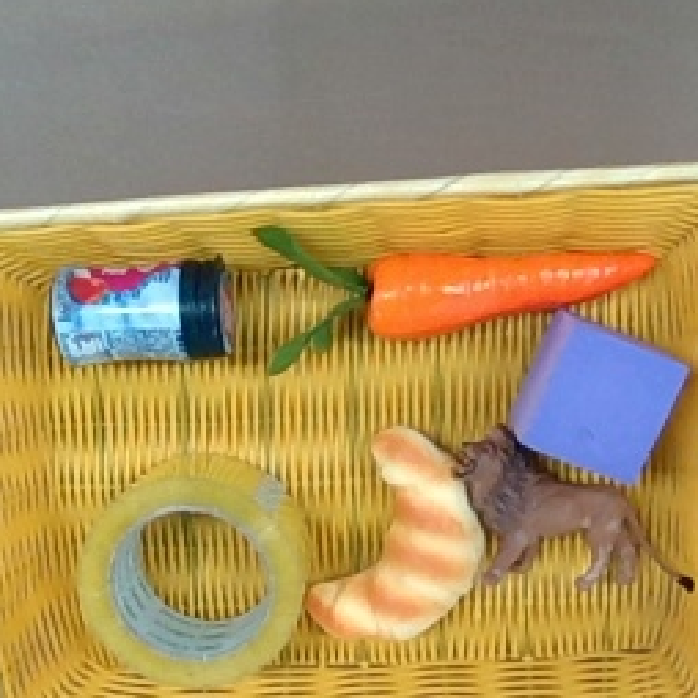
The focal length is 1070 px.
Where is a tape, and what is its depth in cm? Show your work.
Location: (155, 638)
Edge pixels: (81, 571), (306, 571)
Size in pixels = 306 − 81 = 225 px
Physical size ≈ 11.1 cm
Distance from the camera = focal length × physical size ÷ size in pixels = 1070 × 11.1 ÷ 225 = 52.8 cm
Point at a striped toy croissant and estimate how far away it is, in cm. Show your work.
Location: (430, 556)
Edge pixels: (370, 635), (447, 456)
Size in pixels = √((447 − 370)² + (635 − 456)²) = 195 px
Physical size ≈ 10.3 cm
Distance from the camera = focal length × physical size ÷ size in pixels = 1070 × 10.3 ÷ 195 = 56.5 cm
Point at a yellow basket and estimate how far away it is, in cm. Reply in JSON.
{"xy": [548, 674], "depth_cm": 57.8}
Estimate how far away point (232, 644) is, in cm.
54.3
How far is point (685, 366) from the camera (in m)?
0.490
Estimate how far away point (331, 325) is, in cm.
54.3
